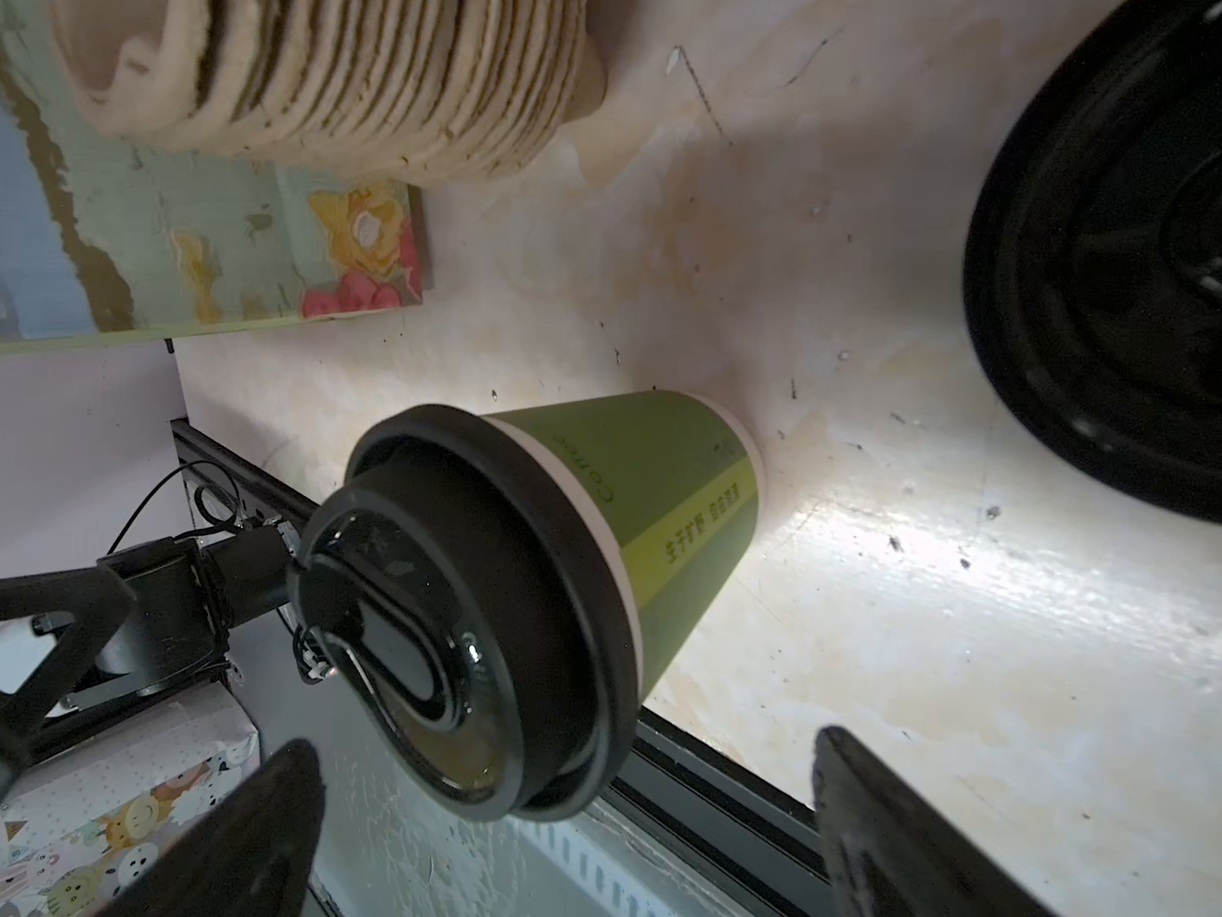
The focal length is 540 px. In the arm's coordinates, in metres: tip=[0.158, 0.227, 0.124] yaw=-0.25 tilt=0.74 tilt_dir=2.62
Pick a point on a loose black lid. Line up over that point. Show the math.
Loose black lid: pixel (1170, 267)
Spot straight below the gripper: (604, 735)
Gap right in the picture ≈ 0.064 m
Gap up in the picture ≈ 0.079 m
Picture right, in the arm's axes = (cos(yaw), sin(yaw)) = (cos(-0.25), sin(-0.25)) = (0.969, -0.247)
Picture up, in the arm's axes = (-sin(yaw), cos(yaw)) = (0.247, 0.969)
Move = gap right * picture right + gap up * picture up = 0.064 * (0.969, -0.247) + 0.079 * (0.247, 0.969) = (0.082, 0.061) m
Target = tip + move = (0.158, 0.227) + (0.082, 0.061) = (0.240, 0.288) m
Distance to move = sqrt(0.082^2 + 0.061^2) = 0.102 m
Lined up already (within 0.02 m)? 0.102 >= 0.02, so no
